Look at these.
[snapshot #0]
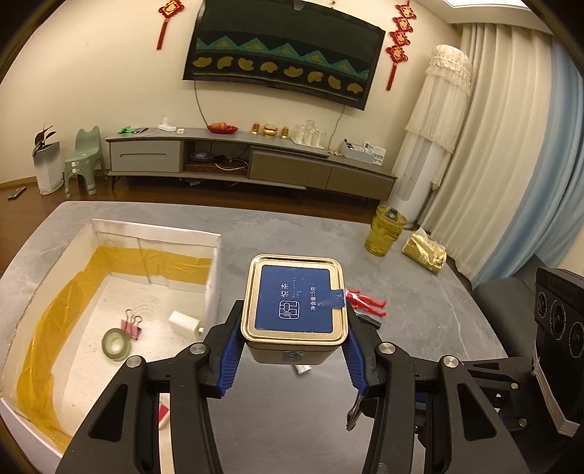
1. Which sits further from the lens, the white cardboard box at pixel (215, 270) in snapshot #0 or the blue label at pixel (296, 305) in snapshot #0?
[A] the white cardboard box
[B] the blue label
[A] the white cardboard box
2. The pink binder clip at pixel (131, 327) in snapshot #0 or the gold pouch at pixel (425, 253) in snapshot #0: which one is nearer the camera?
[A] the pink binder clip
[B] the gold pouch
[A] the pink binder clip
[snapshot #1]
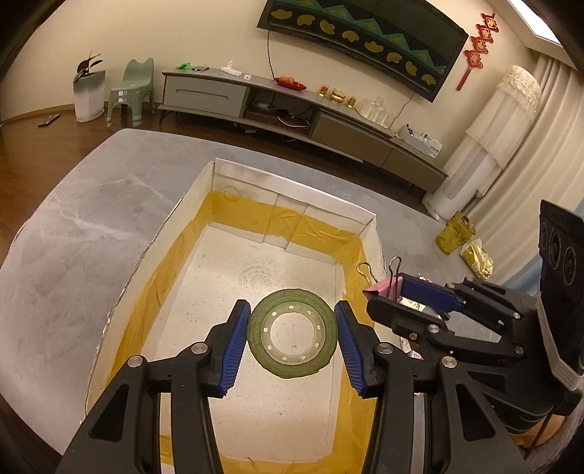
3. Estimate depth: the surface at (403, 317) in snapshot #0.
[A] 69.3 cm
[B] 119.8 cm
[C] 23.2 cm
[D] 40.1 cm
[D] 40.1 cm
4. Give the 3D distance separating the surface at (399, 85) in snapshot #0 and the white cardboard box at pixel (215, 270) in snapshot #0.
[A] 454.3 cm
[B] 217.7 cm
[B] 217.7 cm
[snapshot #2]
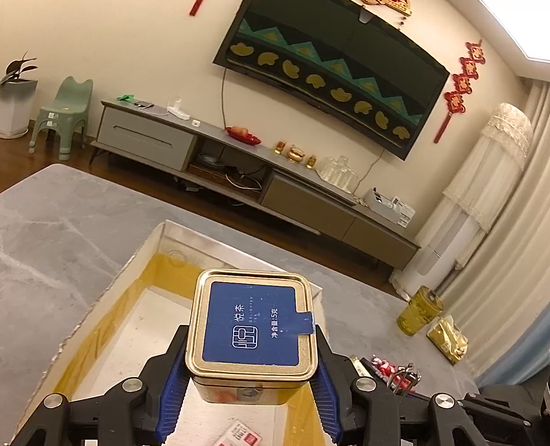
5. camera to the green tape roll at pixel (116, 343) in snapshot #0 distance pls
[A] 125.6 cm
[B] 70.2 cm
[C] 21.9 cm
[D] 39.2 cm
[C] 21.9 cm
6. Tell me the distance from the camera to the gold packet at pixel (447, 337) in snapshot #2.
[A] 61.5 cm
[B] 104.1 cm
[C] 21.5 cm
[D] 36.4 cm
[A] 61.5 cm
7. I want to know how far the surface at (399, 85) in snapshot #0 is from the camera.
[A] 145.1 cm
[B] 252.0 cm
[A] 145.1 cm
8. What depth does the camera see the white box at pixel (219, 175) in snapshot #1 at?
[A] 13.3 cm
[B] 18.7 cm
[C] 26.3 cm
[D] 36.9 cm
[C] 26.3 cm
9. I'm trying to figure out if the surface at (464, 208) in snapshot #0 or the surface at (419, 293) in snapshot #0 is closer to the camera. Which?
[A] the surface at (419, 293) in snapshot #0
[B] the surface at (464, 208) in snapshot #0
[A] the surface at (419, 293) in snapshot #0
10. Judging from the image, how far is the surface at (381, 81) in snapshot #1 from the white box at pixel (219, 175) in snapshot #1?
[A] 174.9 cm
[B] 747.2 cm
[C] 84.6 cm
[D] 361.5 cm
[A] 174.9 cm
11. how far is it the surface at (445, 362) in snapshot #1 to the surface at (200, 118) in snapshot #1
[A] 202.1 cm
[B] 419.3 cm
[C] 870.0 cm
[A] 202.1 cm
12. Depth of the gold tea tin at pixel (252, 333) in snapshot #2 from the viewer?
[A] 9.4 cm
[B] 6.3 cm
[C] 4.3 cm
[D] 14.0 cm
[A] 9.4 cm
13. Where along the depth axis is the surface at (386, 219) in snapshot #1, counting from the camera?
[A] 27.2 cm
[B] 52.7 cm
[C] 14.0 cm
[B] 52.7 cm
